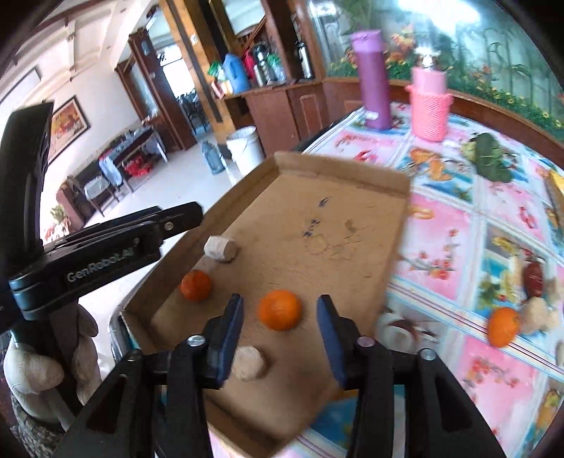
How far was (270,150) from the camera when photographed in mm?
1712

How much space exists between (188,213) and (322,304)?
0.105 metres

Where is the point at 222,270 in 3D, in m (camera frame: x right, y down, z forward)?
(-0.062, 0.030, 0.231)

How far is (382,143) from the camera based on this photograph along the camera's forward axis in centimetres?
33.3

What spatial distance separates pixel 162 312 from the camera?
21.5 centimetres

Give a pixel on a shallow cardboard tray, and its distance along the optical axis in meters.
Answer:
[353, 211], 0.237 meters

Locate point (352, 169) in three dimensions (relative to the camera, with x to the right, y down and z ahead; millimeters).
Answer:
(93, -93, 251)

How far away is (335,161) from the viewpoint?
0.259 m

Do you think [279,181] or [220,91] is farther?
[220,91]

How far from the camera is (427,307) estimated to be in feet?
0.486

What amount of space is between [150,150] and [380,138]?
4185 millimetres

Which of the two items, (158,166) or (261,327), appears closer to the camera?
(261,327)

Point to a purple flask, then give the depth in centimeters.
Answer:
(374, 81), 29.9 centimeters

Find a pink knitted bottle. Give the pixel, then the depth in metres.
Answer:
(430, 106), 0.253 metres

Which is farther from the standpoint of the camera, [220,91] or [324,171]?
[220,91]

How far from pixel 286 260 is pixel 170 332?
147mm

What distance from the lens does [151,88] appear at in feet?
7.653

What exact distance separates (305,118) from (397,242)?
1.411 m

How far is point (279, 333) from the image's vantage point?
0.169 meters

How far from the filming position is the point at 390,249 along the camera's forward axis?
19.3 centimetres
